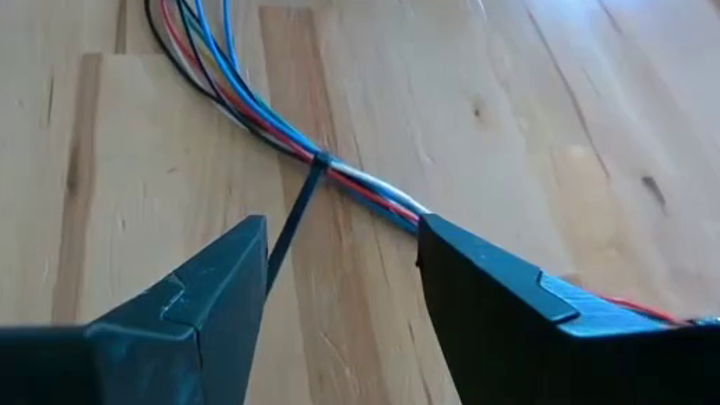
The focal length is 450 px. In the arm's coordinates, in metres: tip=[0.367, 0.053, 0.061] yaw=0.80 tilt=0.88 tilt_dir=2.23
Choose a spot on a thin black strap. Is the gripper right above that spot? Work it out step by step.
Thin black strap: at (321, 160)
Going straight down, the gripper lands at: (296, 303)
Gap right in the image ≈ 0.009 m
Gap up in the image ≈ 0.062 m
Image right, in the arm's axes = (cos(yaw), sin(yaw)) = (cos(0.80), sin(0.80)) = (0.697, 0.717)
Image up, in the arm's axes = (-sin(yaw), cos(yaw)) = (-0.717, 0.697)
Move = gap right × image right + gap up × image up = 0.009 × (0.697, 0.717) + 0.062 × (-0.717, 0.697) = (-0.038, 0.050) m
New position = tip + move = (0.367, 0.053) + (-0.038, 0.050) = (0.329, 0.103) m
Length of the move = √((-0.038)² + 0.050²) = 0.063 m
Lined up (within 0.02 m)? 0.063 ≥ 0.02, so no
